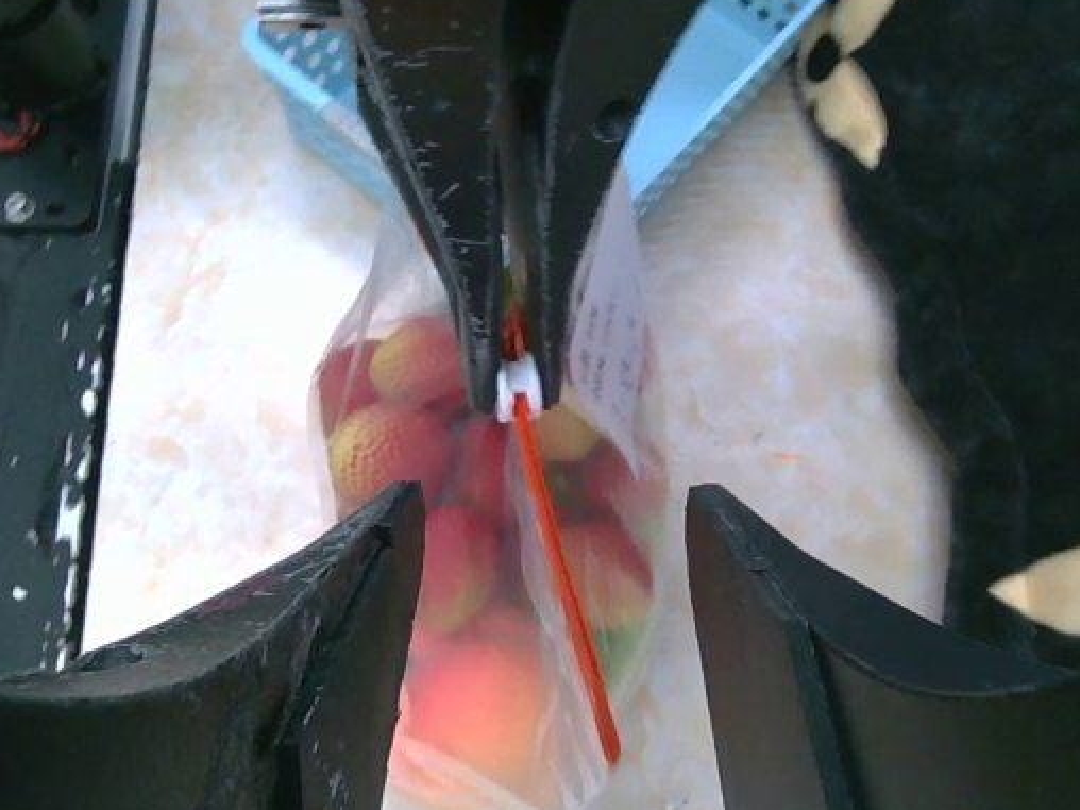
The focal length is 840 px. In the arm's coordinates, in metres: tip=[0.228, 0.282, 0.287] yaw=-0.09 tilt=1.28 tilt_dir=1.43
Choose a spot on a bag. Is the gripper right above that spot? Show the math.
Bag: pixel (570, 500)
Going straight down, the gripper lands at: (471, 647)
Error right in the picture ~ 0.020 m
Error up in the picture ~ 0.029 m
Picture right, in the arm's axes = (cos(yaw), sin(yaw)) = (cos(-0.09), sin(-0.09)) = (0.996, -0.090)
Picture up, in the arm's axes = (-sin(yaw), cos(yaw)) = (0.090, 0.996)
Move = error right * picture right + error up * picture up = 0.020 * (0.996, -0.090) + 0.029 * (0.090, 0.996) = (0.023, 0.027) m
Goal = tip + move = (0.228, 0.282) + (0.023, 0.027) = (0.251, 0.309) m
Distance to move = sqrt(0.023**2 + 0.027**2) = 0.035 m
Lined up (within 0.02 m)? 0.035 >= 0.02, so no
